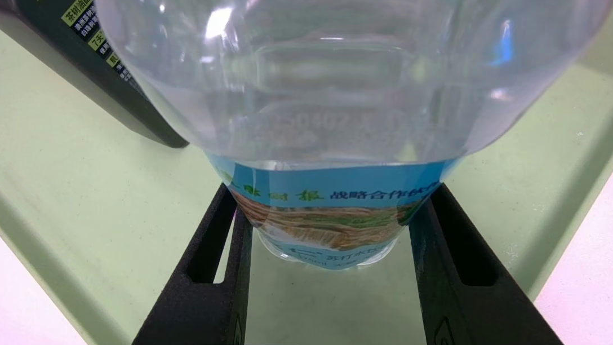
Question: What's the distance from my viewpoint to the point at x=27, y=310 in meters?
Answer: About 0.175 m.

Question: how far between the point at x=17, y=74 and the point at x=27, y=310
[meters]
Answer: About 0.160 m.

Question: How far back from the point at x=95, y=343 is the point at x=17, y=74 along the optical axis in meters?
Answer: About 0.088 m.

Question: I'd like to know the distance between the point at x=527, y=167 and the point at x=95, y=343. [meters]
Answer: About 0.200 m.

